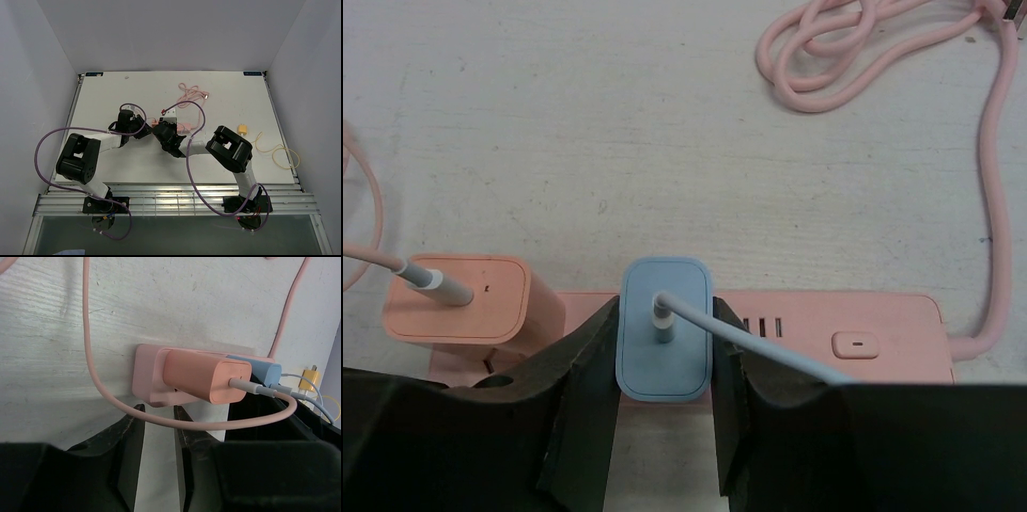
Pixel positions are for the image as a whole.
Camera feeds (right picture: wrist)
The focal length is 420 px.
| the pink power strip located at column 813, row 325 lateral offset (centimetres; count left as positive) | -6 |
| the peach charger located at column 494, row 309 lateral offset (centimetres; positive means left) | 5 |
| the pink power strip located at column 813, row 325 distance from lens (centimetres) | 16 |
| measured fingertip distance to the blue plug located at column 664, row 357 (centimetres) | 3 |
